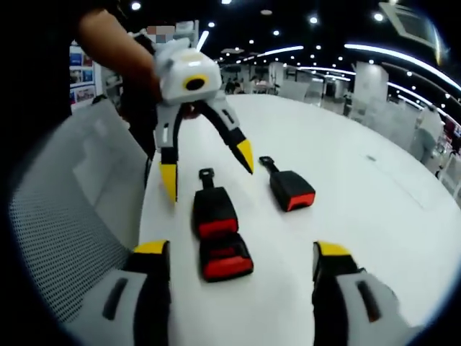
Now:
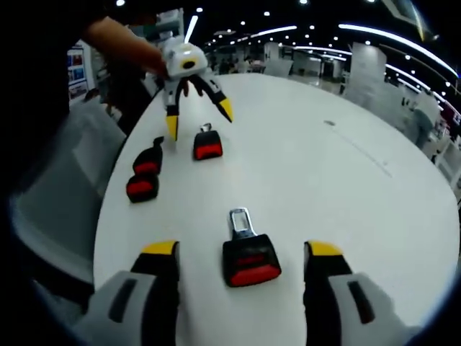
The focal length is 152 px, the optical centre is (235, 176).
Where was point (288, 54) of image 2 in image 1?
[292, 75]
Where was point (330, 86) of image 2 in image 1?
[332, 107]
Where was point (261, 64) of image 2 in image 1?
[266, 85]
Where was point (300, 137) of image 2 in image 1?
[358, 176]
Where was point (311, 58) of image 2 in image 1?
[314, 78]
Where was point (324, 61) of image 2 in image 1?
[326, 81]
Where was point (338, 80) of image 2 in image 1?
[340, 100]
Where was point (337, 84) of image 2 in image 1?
[339, 104]
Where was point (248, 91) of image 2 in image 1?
[277, 115]
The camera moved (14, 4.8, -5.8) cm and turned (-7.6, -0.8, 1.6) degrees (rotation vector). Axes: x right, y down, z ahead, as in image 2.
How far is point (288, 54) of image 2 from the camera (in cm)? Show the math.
Same point in image 1: (292, 75)
Lens distortion: too large to triangulate
Depth by eye ≈ 394.8 cm
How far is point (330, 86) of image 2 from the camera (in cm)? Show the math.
Same point in image 1: (332, 107)
Lens distortion: too large to triangulate
Depth by eye ≈ 351.7 cm
